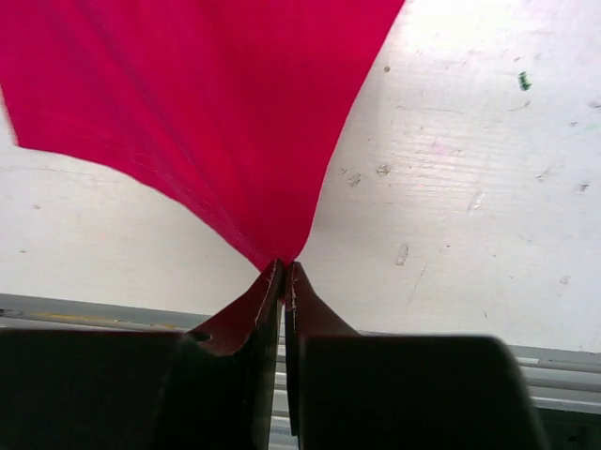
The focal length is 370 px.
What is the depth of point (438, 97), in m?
0.17
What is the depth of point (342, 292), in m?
0.22
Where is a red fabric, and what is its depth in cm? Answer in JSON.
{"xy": [216, 100], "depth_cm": 17.7}
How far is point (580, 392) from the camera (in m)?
0.24
